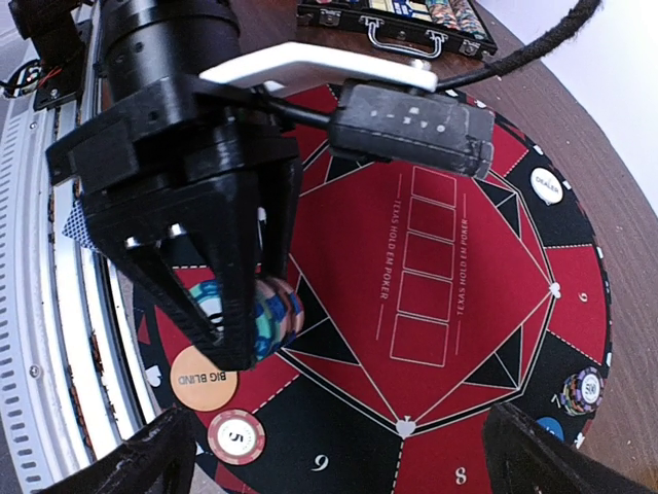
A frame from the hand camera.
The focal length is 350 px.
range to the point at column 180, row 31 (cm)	10.0
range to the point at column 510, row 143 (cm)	37.6
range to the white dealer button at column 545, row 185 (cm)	35.2
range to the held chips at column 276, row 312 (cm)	14.1
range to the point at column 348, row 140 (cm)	10.4
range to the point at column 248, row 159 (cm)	10.2
